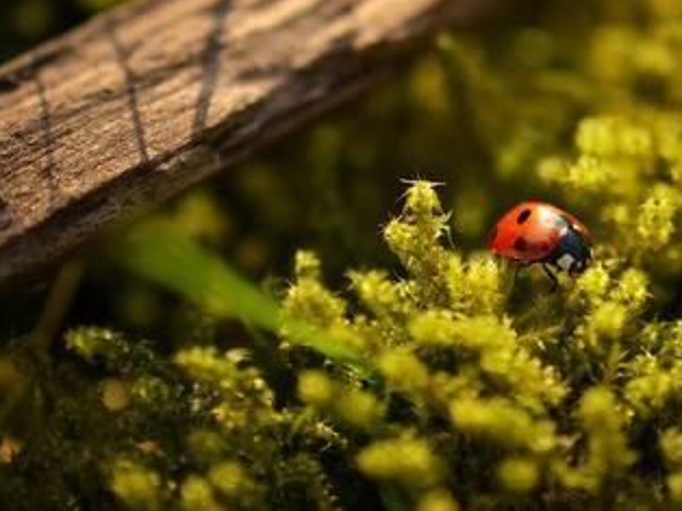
distance from camera to the small green shoot at (222, 290)?
A: 6 inches
B: 2 inches
C: 4 inches
C
